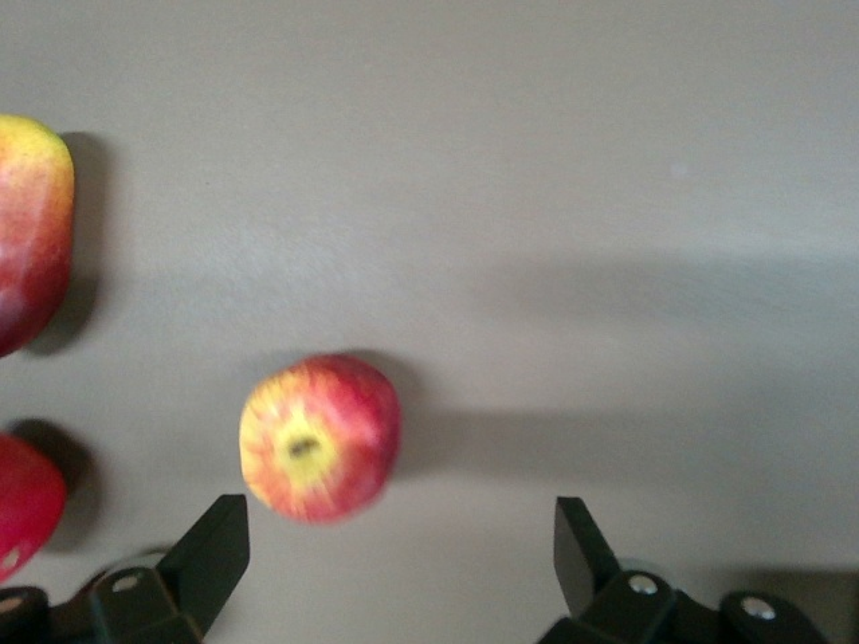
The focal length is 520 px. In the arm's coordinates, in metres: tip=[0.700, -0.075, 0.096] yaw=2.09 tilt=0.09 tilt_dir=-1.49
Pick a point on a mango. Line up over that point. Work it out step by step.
Mango: at (30, 228)
Spot straight below the gripper: (430, 439)
Offset right in the picture ≈ -0.179 m
Offset up in the picture ≈ 0.108 m
Picture right, in the arm's axes = (cos(yaw), sin(yaw)) = (cos(2.09), sin(2.09)) = (-0.496, 0.868)
Picture up, in the arm's axes = (-sin(yaw), cos(yaw)) = (-0.868, -0.496)
Move = offset right × picture right + offset up × picture up = -0.179 × (-0.496, 0.868) + 0.108 × (-0.868, -0.496) = (-0.005, -0.209) m
Target = tip + move = (0.700, -0.075) + (-0.005, -0.209) = (0.695, -0.284) m
Distance to move = √((-0.005)² + (-0.209)²) = 0.209 m
Lined up to begin with (within 0.02 m)? 0.209 ≥ 0.02, so no
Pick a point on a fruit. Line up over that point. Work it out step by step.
Fruit: at (23, 503)
Spot straight below the gripper: (430, 439)
Offset right in the picture ≈ -0.193 m
Offset up in the picture ≈ -0.022 m
Picture right, in the arm's axes = (cos(yaw), sin(yaw)) = (cos(2.09), sin(2.09)) = (-0.496, 0.868)
Picture up, in the arm's axes = (-sin(yaw), cos(yaw)) = (-0.868, -0.496)
Move = offset right × picture right + offset up × picture up = -0.193 × (-0.496, 0.868) + (-0.022) × (-0.868, -0.496) = (0.115, -0.157) m
Target = tip + move = (0.700, -0.075) + (0.115, -0.157) = (0.815, -0.232) m
Distance to move = √(0.115² + (-0.157)²) = 0.195 m
Lined up to begin with (within 0.02 m)? 0.195 ≥ 0.02, so no
